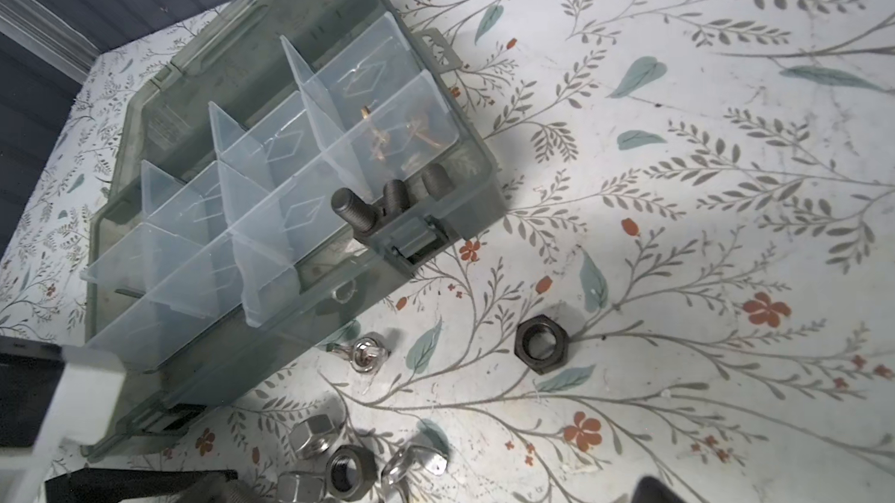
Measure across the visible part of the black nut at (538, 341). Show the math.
Actual size ≈ 2.6 cm
Edge pixels: (519, 324), (563, 363)
Apparent size = √((563 − 519)² + (363 − 324)²) = 59 px
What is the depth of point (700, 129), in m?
0.21
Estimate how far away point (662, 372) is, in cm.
17.9
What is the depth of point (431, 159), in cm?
26.4
